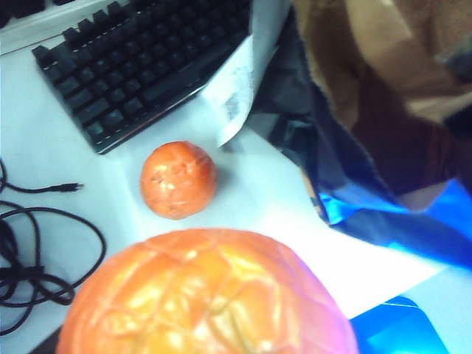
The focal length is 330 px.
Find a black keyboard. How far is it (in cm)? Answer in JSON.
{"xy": [133, 63], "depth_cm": 37.5}
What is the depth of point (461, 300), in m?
0.352
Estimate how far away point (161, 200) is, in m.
0.312
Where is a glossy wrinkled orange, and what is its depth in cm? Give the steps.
Position in the image: (179, 172)
Edge pixels: (178, 141), (178, 218)
Apparent size = 218 - 141 = 77 px
Real size ~ 7.4 cm
Depth = focal length * real size / apparent size = 330 * 7.4 / 77 = 31.7 cm
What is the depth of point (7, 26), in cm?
39.0
